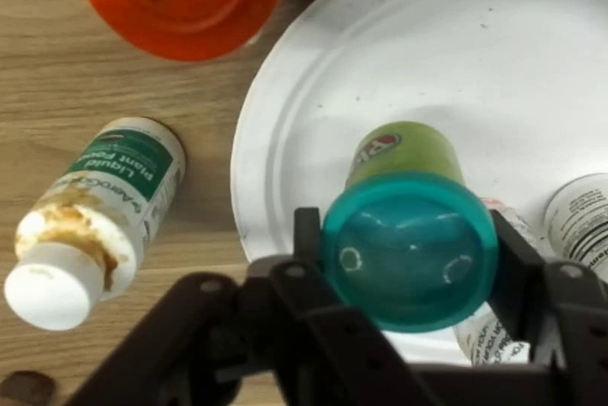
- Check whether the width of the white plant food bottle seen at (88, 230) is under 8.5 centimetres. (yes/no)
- Yes.
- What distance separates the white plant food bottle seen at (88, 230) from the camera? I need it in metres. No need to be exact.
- 0.18 metres from the camera.
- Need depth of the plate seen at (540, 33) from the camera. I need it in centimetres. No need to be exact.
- About 21 centimetres from the camera.
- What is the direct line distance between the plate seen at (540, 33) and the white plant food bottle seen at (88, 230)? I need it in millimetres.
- ~182 millimetres
